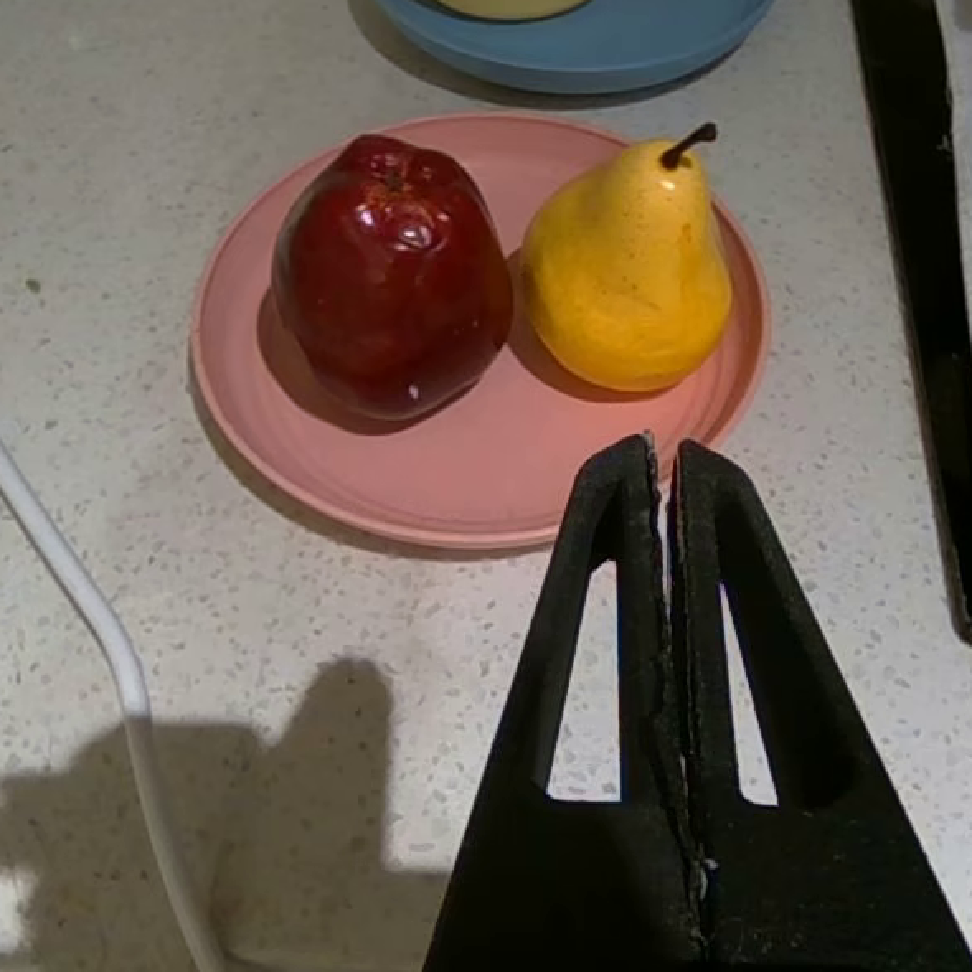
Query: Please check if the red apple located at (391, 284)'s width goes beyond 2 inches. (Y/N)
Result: Y
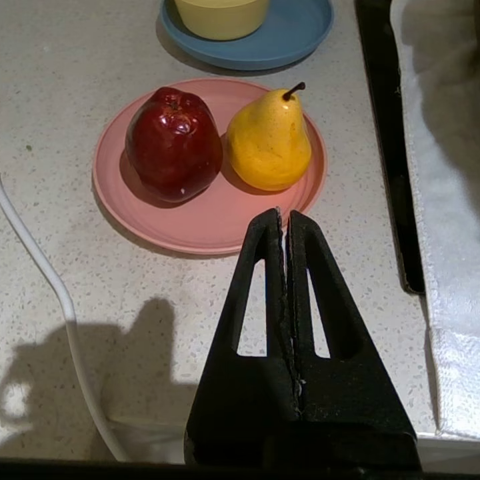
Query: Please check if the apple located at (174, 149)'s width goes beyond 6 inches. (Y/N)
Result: N
